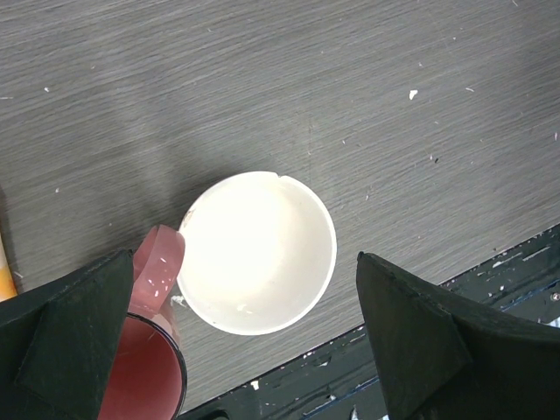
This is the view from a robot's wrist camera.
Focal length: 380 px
If a rail moved the gripper sideways until it reached the pink cup, would it carry the gripper right or left in the camera image?
Answer:
Left
The pink cup should sit in the middle of the final image. Adding canvas is not allowed, only trimming: which side, left or right?
Answer:
Right
